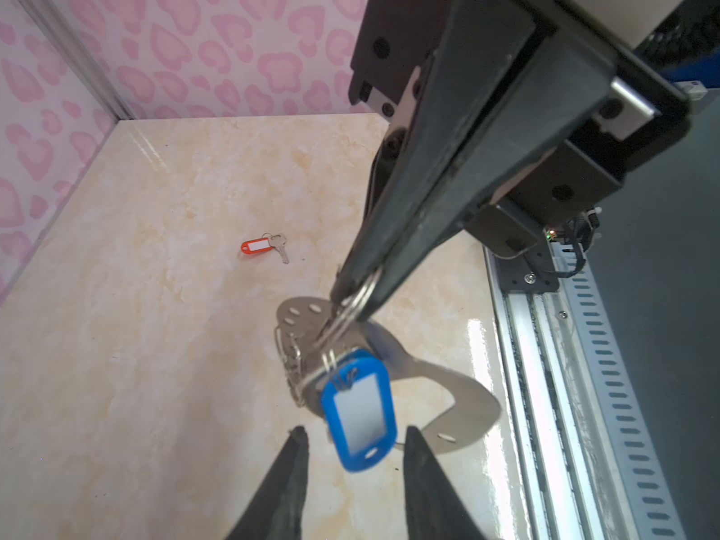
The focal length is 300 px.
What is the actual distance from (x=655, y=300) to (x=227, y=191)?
0.629 meters

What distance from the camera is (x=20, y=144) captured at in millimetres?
483

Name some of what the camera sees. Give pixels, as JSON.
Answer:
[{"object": "keyring", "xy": [360, 416]}]

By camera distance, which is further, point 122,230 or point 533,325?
point 122,230

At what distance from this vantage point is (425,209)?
0.070 m

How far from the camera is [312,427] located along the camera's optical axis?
33.9 centimetres

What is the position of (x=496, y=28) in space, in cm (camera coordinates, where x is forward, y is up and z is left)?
(7.5, 5.5, -3.3)

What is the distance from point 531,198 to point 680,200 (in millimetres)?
524

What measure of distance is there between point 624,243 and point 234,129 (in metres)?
0.672

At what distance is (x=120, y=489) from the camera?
31.8 cm

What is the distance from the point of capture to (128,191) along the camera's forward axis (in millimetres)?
527

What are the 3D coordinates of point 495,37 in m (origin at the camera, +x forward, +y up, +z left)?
(0.075, 0.053, -0.033)

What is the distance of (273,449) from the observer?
330mm

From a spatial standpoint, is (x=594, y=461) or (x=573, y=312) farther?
(x=573, y=312)

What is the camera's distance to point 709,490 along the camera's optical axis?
29.8cm

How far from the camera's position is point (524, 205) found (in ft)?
0.408

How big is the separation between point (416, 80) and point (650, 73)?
63 mm

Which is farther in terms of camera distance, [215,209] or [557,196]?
[215,209]
